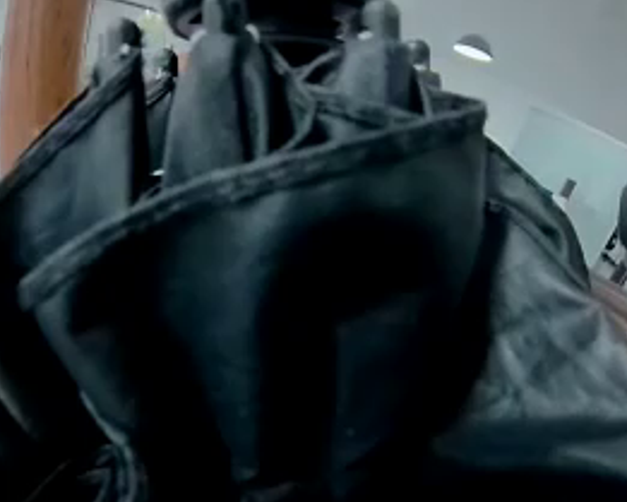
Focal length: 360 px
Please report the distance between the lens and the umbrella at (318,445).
6.2 cm.

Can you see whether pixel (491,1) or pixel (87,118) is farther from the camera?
Pixel (491,1).

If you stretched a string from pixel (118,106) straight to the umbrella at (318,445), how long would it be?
7.2 cm.

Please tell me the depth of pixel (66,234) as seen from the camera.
5.6 cm.

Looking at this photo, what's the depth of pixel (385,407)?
6.3 cm.

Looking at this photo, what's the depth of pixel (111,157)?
5.6 cm.

